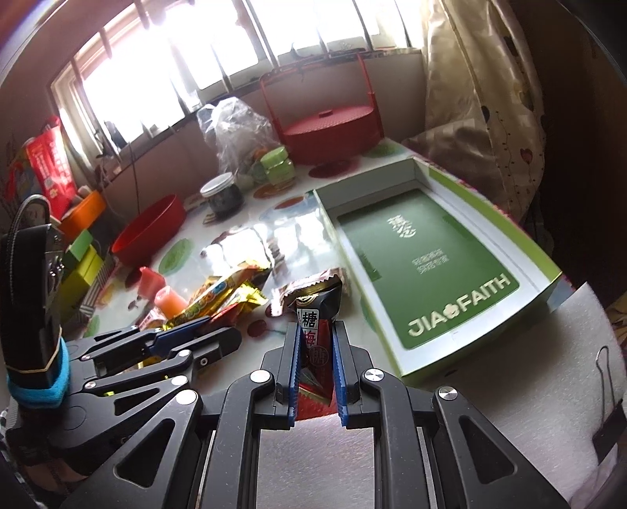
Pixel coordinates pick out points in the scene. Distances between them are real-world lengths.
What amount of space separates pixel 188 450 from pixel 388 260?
212 millimetres

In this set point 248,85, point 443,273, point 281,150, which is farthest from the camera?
point 248,85

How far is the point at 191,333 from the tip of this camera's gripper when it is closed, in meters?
0.10

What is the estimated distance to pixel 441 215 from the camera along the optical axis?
23.6 cm

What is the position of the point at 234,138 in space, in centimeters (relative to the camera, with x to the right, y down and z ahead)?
(-16.3, -26.6, 43.1)

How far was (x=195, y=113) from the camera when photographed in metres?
0.51

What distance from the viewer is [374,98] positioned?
41.8cm

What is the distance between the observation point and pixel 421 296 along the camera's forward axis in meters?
0.18

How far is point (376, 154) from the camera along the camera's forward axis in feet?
1.35

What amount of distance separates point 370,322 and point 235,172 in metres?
0.41

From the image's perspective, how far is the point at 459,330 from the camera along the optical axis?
0.15 m

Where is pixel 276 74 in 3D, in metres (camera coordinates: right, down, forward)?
(-0.095, -0.504, 0.480)

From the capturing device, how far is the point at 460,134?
456 mm

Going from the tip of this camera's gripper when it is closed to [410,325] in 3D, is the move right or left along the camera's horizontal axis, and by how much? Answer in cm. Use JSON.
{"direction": "right", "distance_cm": 7.2}

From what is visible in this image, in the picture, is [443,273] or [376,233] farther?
[376,233]

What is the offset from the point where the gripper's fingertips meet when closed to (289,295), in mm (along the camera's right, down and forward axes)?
(-22, -11, 83)

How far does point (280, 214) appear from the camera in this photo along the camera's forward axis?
0.35 metres

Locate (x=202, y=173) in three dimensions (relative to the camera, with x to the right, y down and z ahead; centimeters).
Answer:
(-32.1, -27.0, 61.2)

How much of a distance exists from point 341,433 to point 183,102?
0.77 metres

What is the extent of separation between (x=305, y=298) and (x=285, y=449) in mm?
108

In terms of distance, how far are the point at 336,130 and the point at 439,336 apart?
1.299 feet

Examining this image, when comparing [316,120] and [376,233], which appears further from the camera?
[316,120]

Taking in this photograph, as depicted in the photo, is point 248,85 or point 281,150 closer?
point 281,150

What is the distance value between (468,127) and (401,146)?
9.58 inches

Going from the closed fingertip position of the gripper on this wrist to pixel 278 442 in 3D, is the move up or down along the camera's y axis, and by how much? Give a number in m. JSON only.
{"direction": "down", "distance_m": 0.084}

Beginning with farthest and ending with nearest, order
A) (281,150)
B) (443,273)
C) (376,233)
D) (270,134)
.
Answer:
(270,134) → (281,150) → (376,233) → (443,273)

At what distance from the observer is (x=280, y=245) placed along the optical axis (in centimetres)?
29.6
